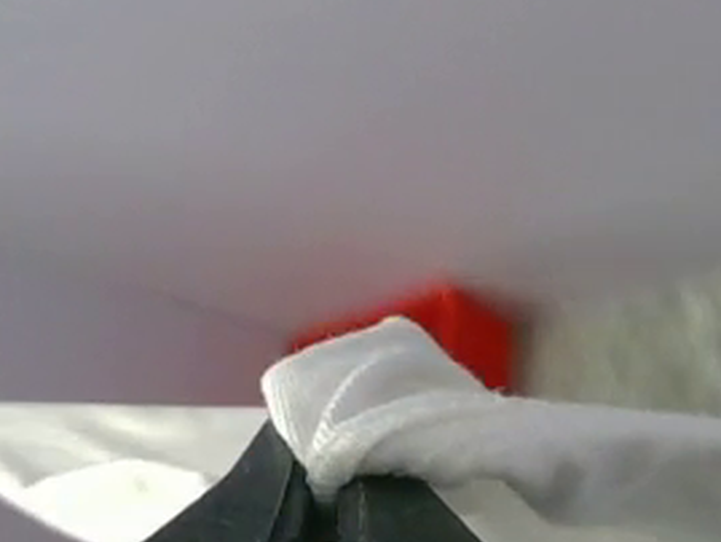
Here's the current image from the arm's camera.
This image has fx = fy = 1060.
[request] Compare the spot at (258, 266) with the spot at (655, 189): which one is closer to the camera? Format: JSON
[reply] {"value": "spot at (655, 189)"}
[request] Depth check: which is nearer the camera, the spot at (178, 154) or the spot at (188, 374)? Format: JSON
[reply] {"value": "spot at (178, 154)"}
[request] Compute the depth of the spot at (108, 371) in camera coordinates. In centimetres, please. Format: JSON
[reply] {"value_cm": 100.2}
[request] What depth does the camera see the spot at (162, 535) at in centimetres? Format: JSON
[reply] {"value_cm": 9.2}
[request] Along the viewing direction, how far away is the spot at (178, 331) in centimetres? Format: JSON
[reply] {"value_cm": 104.7}
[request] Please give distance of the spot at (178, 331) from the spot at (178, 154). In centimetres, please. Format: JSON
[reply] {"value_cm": 33.7}
